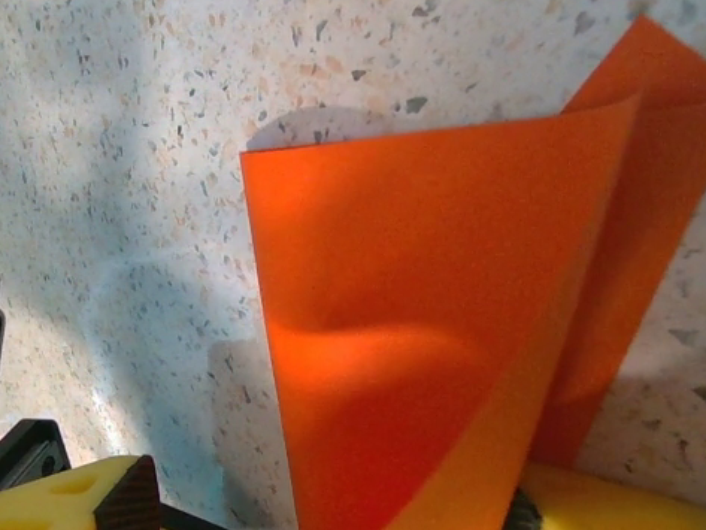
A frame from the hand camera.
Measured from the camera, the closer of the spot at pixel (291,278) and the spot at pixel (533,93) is the spot at pixel (533,93).
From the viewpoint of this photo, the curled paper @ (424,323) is 9.2 centimetres away.
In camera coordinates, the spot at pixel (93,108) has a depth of 15.5 centimetres.
